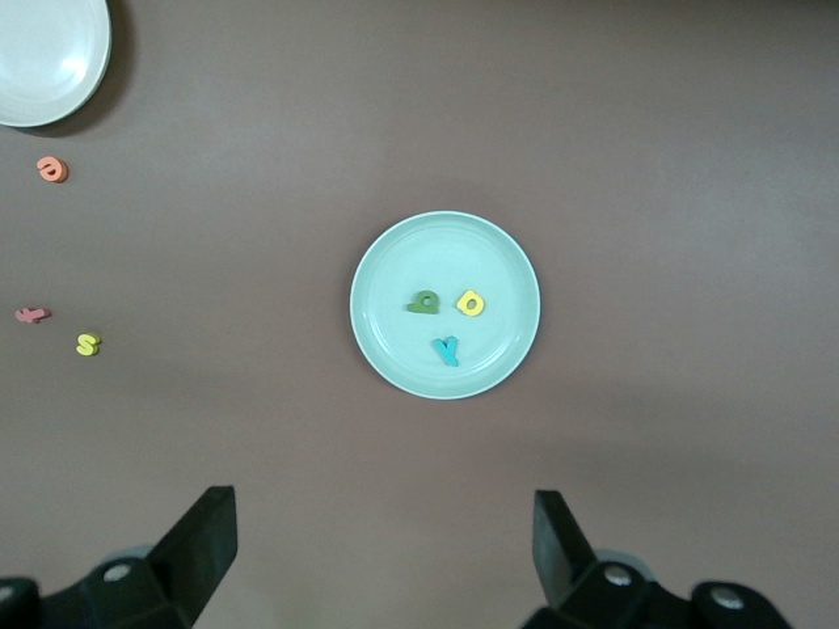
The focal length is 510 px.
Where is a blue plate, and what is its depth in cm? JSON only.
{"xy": [455, 353], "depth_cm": 55.7}
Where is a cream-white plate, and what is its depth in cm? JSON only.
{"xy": [54, 39], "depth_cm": 52.0}
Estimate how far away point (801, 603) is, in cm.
59.1
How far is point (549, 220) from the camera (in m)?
0.537
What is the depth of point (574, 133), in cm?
52.3
